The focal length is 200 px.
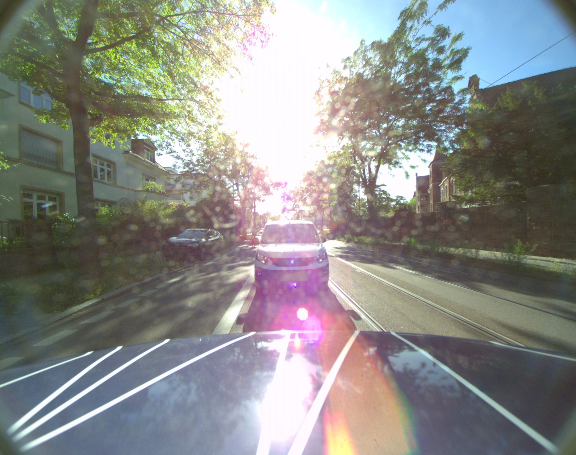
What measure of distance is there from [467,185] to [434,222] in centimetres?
679

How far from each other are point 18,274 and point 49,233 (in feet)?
5.07

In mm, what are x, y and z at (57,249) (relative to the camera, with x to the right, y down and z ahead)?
(-8692, 747, 7581)

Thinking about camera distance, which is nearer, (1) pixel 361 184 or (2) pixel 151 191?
(1) pixel 361 184

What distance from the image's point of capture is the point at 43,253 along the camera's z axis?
707cm

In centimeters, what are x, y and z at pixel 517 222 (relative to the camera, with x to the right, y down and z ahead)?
(1000, -30, 886)

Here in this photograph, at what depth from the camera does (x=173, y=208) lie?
21.8 metres

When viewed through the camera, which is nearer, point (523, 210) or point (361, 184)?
point (523, 210)

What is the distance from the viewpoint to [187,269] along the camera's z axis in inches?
345

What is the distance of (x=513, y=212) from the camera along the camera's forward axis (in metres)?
8.94

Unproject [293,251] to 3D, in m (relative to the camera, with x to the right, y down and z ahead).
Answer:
(0.10, 0.52, 4.82)

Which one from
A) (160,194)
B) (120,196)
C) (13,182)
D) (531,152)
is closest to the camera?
(13,182)

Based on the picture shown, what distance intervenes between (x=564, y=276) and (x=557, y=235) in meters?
3.83

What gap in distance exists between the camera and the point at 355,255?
11.5m

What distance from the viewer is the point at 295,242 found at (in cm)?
646

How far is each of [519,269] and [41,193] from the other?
21753 mm

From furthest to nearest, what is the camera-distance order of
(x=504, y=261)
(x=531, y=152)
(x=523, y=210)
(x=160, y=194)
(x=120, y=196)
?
(x=160, y=194) > (x=120, y=196) > (x=531, y=152) > (x=523, y=210) > (x=504, y=261)

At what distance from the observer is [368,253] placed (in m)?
12.7

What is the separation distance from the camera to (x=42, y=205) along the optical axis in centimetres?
1152

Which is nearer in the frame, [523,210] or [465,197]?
[523,210]

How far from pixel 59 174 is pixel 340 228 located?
32486mm

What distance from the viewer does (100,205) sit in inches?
540

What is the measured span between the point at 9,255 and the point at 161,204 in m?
13.3
